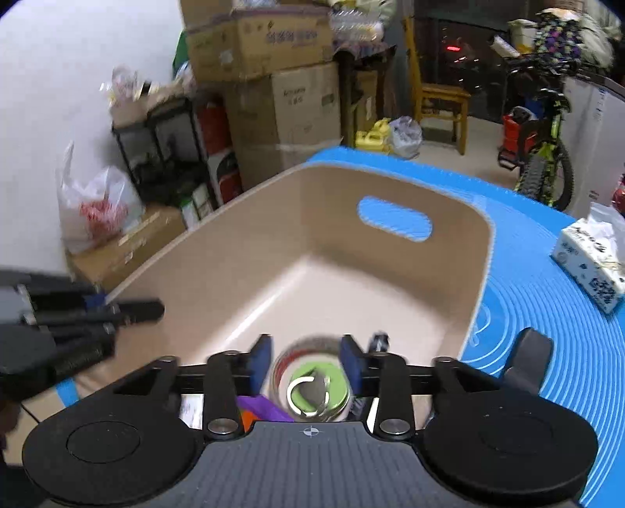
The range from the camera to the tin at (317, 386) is 0.21 m.
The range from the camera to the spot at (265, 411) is 0.19 m.
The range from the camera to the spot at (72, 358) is 0.10 m.
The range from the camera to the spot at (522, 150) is 1.17 m.
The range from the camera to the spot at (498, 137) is 1.91 m.
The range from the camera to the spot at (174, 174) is 0.93 m.
